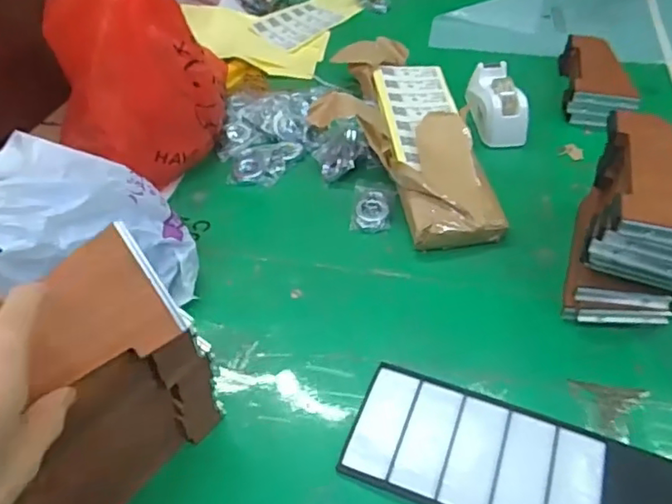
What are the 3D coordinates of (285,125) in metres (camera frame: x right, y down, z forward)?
(-0.061, -0.155, 0.713)

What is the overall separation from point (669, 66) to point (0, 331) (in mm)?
902

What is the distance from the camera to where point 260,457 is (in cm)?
46.3

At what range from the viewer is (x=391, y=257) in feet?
1.953

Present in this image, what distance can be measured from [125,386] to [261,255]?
24.6cm

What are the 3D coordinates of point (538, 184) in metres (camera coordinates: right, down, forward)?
(0.233, -0.077, 0.657)

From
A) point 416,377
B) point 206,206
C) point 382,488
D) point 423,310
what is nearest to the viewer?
point 382,488

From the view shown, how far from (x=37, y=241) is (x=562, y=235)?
18.63 inches

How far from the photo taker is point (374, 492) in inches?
17.30

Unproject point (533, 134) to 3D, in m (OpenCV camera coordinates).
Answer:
(0.252, -0.150, 0.726)

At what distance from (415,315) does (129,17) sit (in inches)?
14.60

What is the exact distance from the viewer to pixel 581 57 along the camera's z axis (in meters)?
0.758

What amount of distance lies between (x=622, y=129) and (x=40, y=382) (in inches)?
18.75

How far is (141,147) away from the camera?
1.993ft

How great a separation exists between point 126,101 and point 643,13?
2.744ft

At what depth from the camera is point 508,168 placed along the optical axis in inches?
26.88

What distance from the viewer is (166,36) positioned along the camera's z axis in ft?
1.788

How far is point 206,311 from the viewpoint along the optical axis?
0.553 meters

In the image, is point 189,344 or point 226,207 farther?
point 226,207

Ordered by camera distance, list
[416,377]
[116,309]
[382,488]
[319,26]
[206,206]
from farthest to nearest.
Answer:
[319,26], [206,206], [416,377], [382,488], [116,309]

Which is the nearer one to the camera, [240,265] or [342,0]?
[240,265]

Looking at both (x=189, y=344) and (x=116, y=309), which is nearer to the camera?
(x=116, y=309)

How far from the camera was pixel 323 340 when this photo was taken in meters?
0.531
